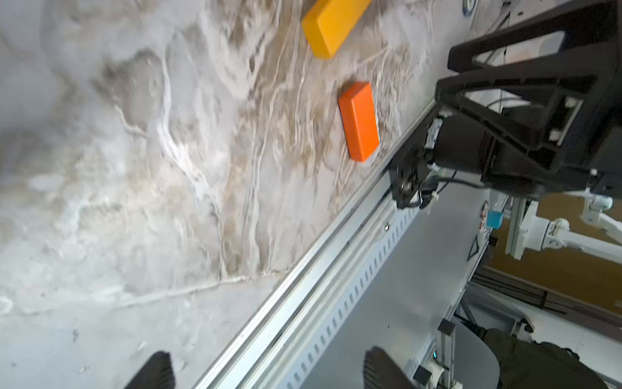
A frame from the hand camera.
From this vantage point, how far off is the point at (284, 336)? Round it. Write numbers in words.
Thirty centimetres.
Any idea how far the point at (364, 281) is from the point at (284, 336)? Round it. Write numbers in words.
Thirteen centimetres.
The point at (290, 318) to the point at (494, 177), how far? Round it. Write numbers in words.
Twenty-seven centimetres.
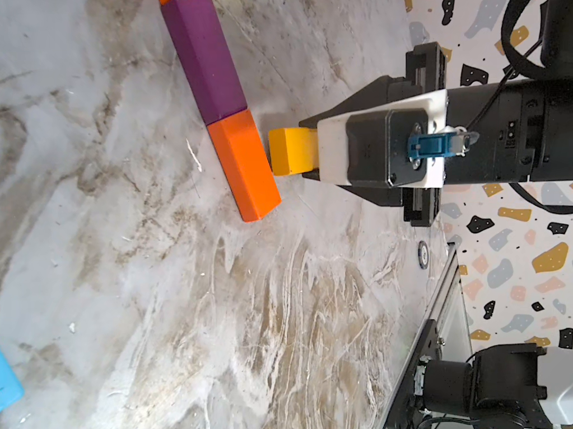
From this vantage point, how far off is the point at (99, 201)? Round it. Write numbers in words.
Eighteen centimetres.
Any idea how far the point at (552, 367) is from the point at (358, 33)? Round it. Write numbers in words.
Thirty-nine centimetres.
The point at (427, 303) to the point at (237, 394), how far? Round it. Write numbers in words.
Forty-one centimetres.
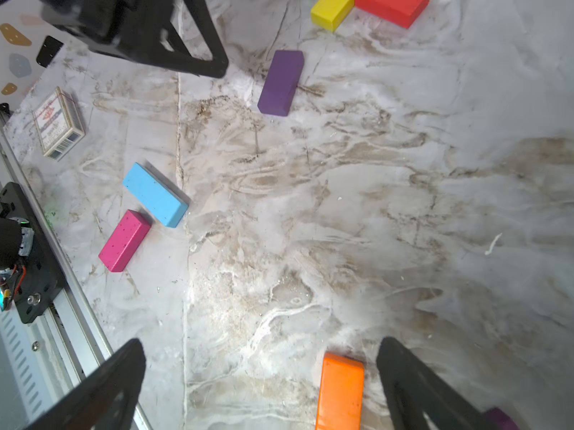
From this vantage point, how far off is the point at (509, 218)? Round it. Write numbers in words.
Nineteen centimetres.
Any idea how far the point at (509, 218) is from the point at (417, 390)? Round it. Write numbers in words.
Seventeen centimetres.
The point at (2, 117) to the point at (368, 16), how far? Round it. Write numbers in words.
Sixty-three centimetres.
